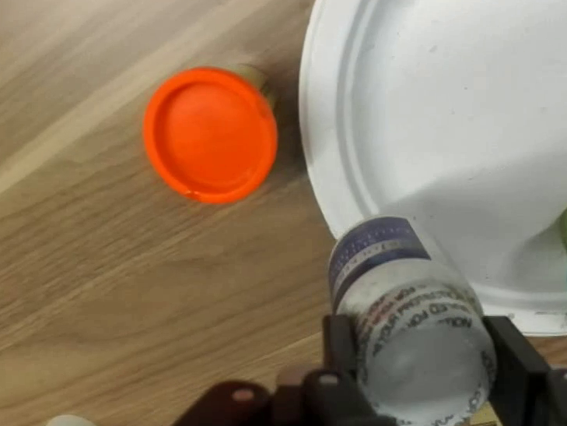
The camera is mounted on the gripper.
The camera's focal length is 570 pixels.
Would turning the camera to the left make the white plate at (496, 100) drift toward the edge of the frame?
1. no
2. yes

2. yes

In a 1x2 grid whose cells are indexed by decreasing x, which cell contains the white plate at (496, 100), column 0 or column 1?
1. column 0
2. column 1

1. column 0

